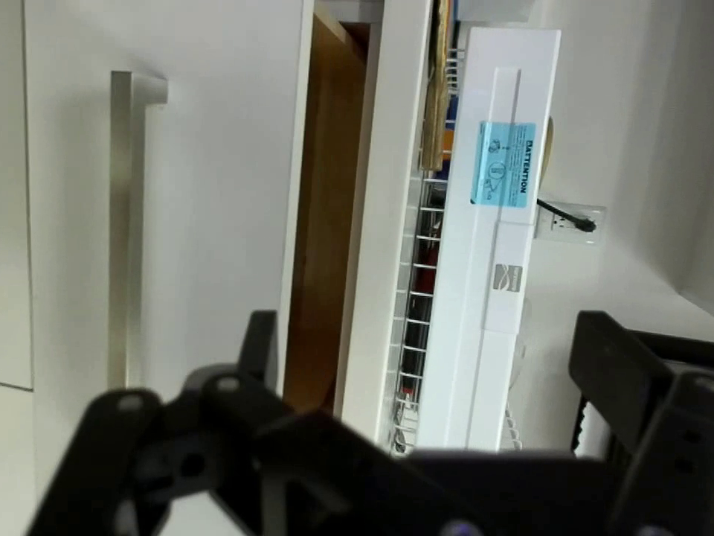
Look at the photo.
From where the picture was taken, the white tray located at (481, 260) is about 65.6 cm away.
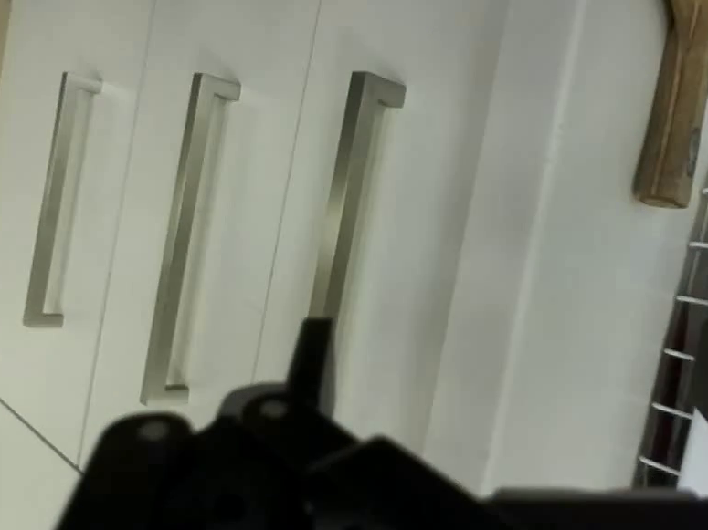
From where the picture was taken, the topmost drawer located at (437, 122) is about 36.1 cm away.
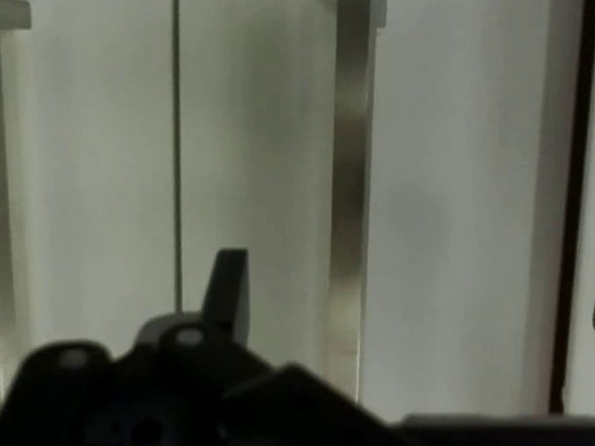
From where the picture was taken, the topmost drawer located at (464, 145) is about 25.0 cm away.
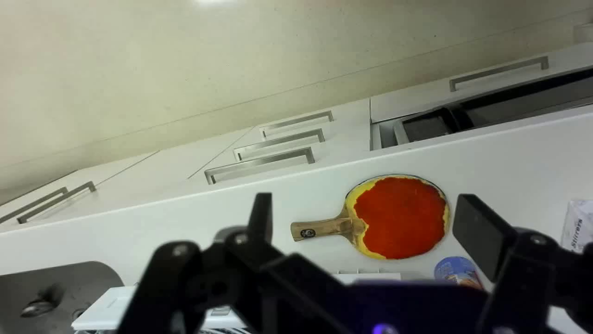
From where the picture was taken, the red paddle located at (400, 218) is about 54.6 cm away.
